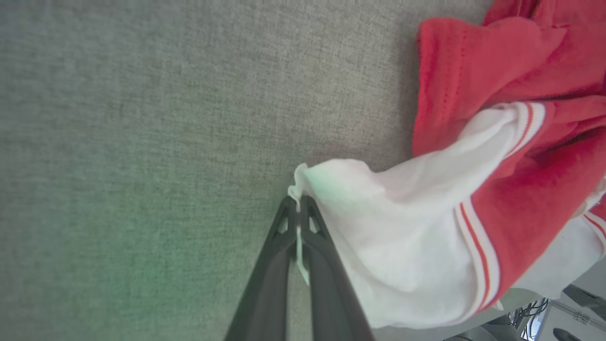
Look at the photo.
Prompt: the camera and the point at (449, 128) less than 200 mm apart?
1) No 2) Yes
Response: 2

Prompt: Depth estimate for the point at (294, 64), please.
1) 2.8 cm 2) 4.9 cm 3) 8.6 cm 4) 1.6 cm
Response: 3

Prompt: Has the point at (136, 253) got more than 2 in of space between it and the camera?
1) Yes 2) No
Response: 1

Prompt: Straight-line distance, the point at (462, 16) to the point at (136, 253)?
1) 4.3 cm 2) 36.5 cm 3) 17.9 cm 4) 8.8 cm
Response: 3

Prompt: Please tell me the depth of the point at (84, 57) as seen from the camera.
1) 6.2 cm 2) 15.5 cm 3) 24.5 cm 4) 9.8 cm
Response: 1

